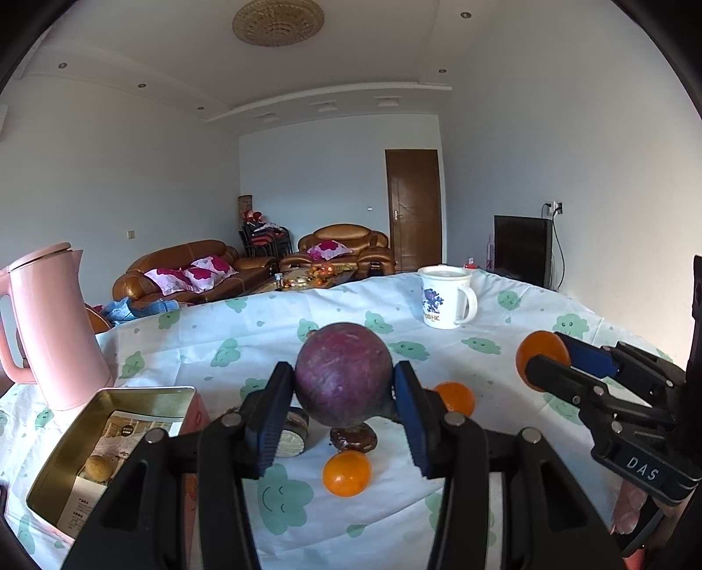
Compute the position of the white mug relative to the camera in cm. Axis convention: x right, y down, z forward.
(17.1, -1.4, 42.0)
